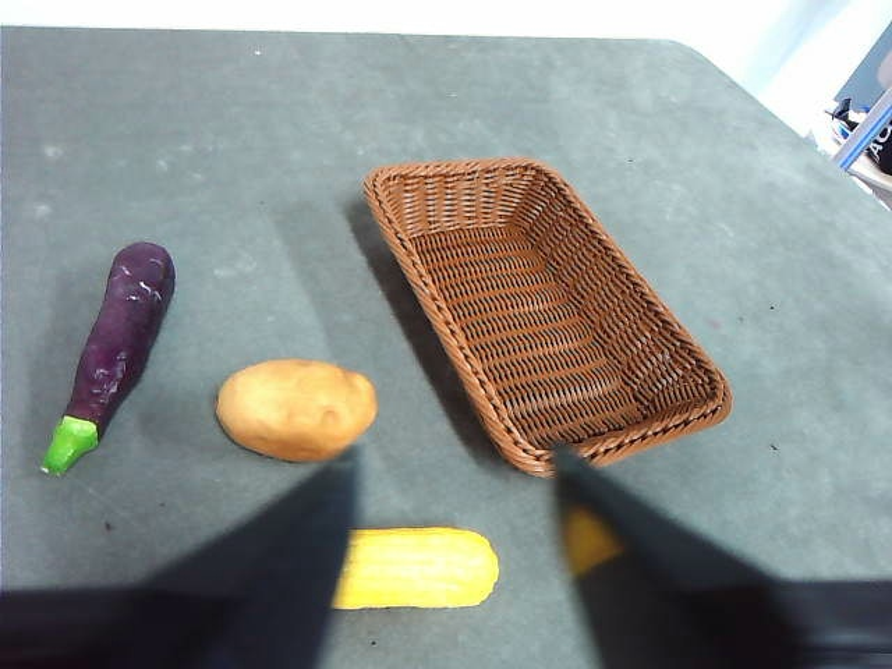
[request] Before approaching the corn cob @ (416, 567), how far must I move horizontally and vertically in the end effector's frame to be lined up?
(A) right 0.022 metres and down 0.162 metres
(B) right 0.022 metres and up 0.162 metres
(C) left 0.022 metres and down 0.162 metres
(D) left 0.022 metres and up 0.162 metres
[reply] C
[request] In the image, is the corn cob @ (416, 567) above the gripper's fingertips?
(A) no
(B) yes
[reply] A
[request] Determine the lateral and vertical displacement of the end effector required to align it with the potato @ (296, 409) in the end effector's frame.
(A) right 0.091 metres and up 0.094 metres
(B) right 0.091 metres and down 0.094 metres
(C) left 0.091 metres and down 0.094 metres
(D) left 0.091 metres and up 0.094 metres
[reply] C
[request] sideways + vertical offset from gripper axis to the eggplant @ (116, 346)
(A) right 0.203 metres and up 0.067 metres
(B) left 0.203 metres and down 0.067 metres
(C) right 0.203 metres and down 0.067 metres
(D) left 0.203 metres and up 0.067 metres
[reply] B
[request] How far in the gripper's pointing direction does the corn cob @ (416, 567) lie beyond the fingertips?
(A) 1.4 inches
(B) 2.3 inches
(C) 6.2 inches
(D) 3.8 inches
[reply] C
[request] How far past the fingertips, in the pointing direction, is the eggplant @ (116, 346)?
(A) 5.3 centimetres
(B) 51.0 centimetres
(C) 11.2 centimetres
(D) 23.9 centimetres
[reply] D
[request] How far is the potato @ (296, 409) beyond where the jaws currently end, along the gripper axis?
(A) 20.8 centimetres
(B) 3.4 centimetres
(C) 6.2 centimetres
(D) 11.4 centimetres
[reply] A
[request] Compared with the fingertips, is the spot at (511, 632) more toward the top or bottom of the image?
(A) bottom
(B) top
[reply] A
